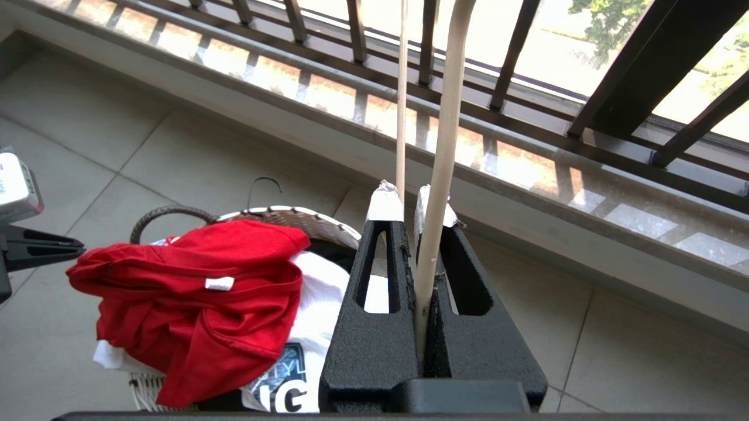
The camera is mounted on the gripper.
Estimate the camera's range to the round laundry basket.
Answer:
548 mm, roughly.
Please work out how wide the garment at column 206, row 334 is.
Answer:
I'd estimate 245 mm.
Where along the depth axis is the garment at column 206, row 334, counting from the camera?
Answer:
Somewhere near 435 mm.
